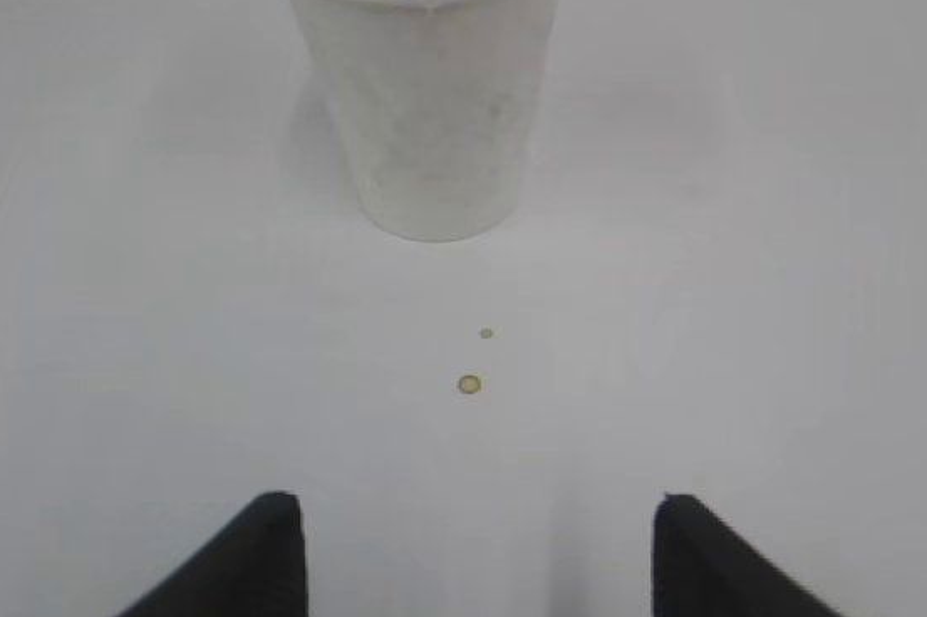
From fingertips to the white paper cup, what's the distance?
Approximately 12.3 cm.
